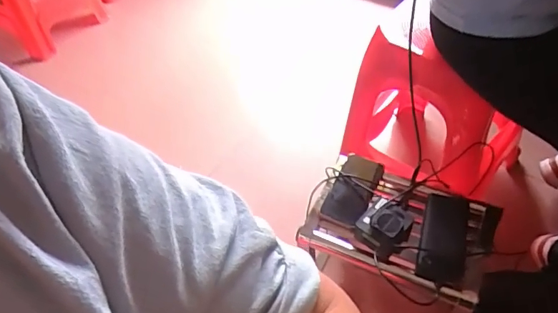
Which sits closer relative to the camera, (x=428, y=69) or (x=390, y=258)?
(x=390, y=258)

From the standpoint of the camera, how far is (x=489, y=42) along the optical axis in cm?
76.2

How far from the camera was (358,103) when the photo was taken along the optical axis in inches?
42.63

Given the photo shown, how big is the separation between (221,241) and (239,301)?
3.3 centimetres

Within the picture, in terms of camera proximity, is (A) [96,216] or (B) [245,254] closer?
(A) [96,216]

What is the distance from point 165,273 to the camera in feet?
0.689

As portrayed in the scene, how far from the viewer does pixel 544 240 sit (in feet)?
3.534

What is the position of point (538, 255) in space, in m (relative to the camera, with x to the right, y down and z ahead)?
(0.597, 0.228, 1.074)

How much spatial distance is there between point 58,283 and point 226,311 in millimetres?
88

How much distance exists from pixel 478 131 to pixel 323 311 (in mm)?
784

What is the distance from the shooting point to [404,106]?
147.3 cm

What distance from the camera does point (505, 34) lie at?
734 millimetres

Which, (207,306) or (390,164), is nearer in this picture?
(207,306)

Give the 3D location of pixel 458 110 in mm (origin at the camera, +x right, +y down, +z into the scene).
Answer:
(363, -93, 942)

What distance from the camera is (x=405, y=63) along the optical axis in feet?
2.976

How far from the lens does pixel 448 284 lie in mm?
758

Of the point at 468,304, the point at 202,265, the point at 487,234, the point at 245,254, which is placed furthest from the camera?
the point at 487,234

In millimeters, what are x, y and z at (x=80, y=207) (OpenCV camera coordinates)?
(-79, 20, 187)

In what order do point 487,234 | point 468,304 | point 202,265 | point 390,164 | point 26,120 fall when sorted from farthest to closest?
point 390,164
point 487,234
point 468,304
point 202,265
point 26,120

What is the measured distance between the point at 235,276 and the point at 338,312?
0.086 metres

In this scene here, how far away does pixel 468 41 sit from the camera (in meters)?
0.770

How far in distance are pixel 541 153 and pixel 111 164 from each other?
1337 millimetres
